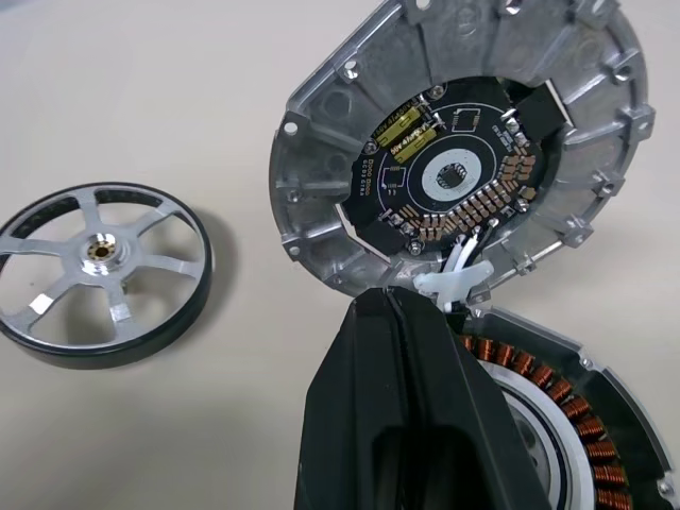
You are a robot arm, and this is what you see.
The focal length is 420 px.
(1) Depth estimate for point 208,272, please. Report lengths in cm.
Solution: Maybe 17.7 centimeters.
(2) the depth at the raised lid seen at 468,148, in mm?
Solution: It's roughly 104 millimeters from the lens.
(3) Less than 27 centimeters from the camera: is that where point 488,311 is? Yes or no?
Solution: Yes
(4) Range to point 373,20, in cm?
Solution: Estimated at 7.6 centimeters.
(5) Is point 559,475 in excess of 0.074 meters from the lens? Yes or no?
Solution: Yes
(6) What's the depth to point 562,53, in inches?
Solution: Estimated at 3.4 inches.
